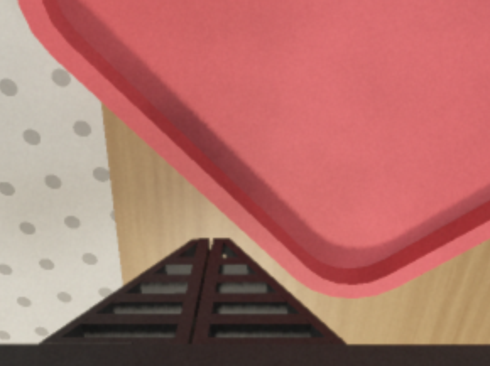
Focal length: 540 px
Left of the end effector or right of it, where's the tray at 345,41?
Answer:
Right
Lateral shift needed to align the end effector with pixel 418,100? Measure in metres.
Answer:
0.060 metres to the right
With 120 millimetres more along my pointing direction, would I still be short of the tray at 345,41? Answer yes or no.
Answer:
No
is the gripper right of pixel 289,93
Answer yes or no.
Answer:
No
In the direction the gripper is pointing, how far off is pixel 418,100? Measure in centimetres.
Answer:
4.7 centimetres
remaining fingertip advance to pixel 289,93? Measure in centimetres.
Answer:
4.8 centimetres
